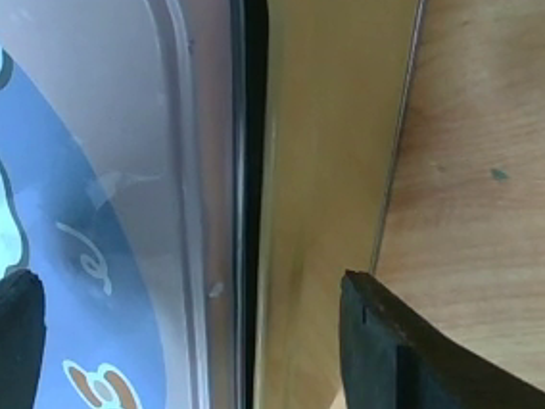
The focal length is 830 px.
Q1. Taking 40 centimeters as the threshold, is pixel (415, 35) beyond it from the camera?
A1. No

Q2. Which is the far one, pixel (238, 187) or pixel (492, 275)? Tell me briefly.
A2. Pixel (492, 275) is further.

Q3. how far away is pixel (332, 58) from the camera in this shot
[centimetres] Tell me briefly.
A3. Pixel (332, 58) sits about 13.4 centimeters away.

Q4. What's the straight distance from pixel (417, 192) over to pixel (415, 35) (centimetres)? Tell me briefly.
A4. Roughly 4.1 centimeters in a straight line.

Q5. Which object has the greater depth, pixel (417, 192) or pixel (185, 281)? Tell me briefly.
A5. That would be pixel (417, 192).

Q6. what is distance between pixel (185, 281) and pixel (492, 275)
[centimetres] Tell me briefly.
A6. Just about 9.0 centimeters.

